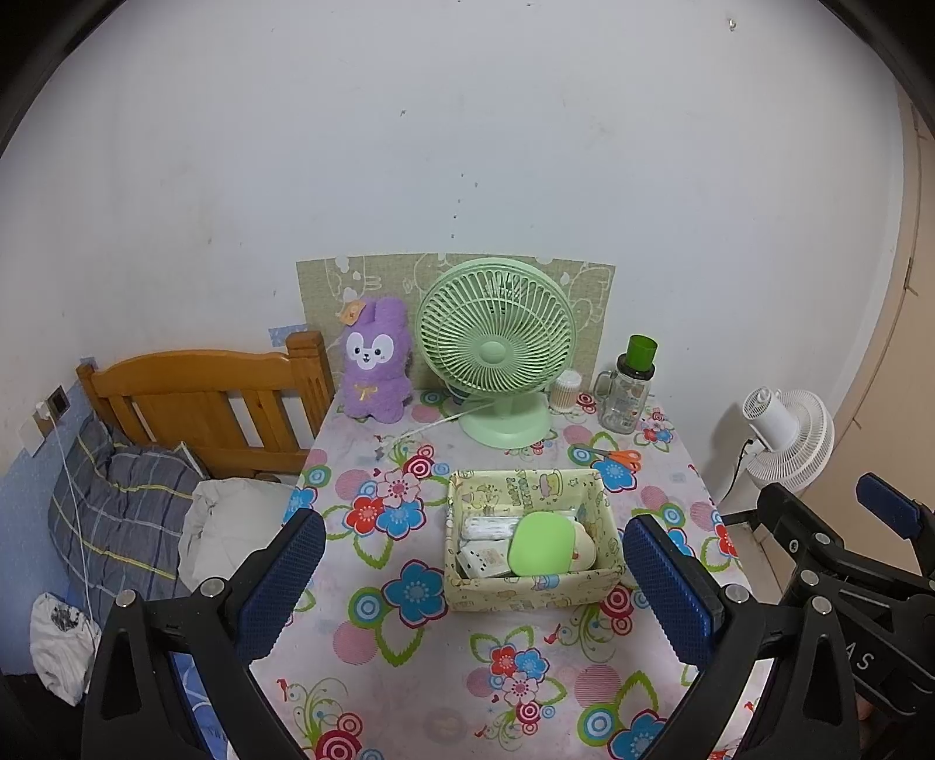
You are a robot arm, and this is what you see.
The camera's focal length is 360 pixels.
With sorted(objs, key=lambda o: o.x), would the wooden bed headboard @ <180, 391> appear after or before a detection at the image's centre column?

Before.

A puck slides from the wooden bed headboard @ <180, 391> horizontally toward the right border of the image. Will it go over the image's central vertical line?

Yes.

